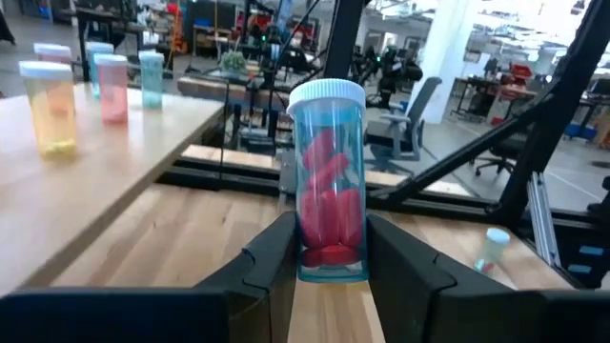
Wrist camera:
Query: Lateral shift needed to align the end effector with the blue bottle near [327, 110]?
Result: About 0.004 meters to the left, I think.
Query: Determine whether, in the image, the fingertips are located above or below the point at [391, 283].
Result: In the image, the fingertips are above the point at [391, 283].
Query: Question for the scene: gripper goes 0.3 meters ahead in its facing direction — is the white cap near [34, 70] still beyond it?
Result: No
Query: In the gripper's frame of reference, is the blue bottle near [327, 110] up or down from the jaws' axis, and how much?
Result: Jog 0.041 meters up.
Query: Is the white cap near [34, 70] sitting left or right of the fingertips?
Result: The white cap near [34, 70]? left.
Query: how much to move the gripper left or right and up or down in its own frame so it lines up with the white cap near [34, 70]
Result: Move 0.181 meters to the left and 0.051 meters up.
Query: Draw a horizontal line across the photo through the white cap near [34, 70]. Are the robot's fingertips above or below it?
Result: In the photo, the robot's fingertips are below the white cap near [34, 70].
